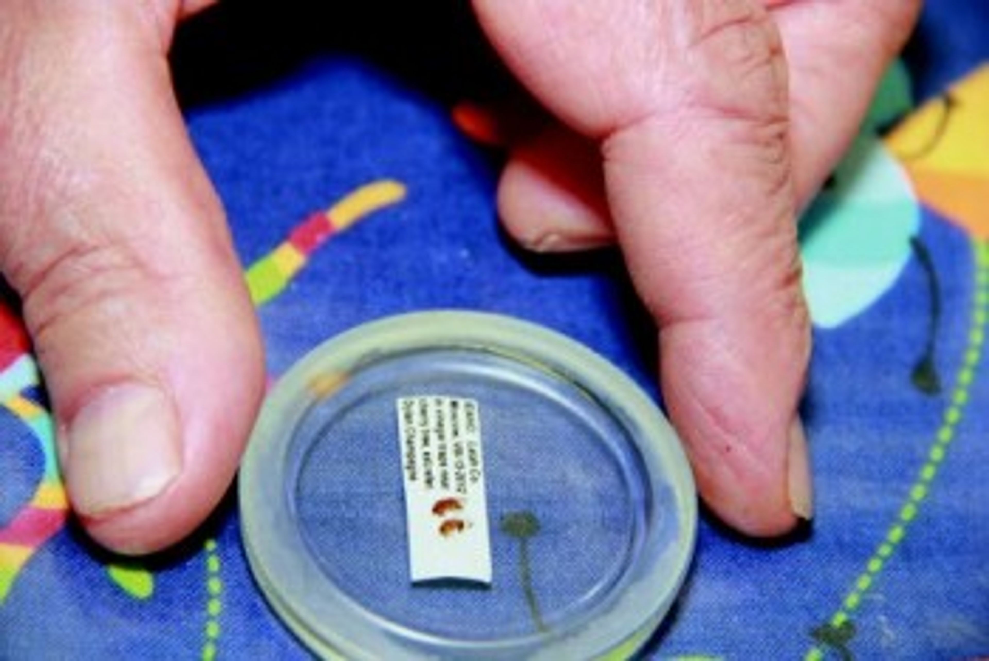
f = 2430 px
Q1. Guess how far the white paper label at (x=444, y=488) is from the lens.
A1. 25.5 cm.

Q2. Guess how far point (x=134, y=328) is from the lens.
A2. 24.0 cm.

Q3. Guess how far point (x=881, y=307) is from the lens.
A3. 29.2 cm.

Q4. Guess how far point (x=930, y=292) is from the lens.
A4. 29.6 cm.

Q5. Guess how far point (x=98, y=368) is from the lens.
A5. 24.0 cm.

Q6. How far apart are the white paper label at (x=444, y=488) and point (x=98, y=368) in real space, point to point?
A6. 3.9 cm.

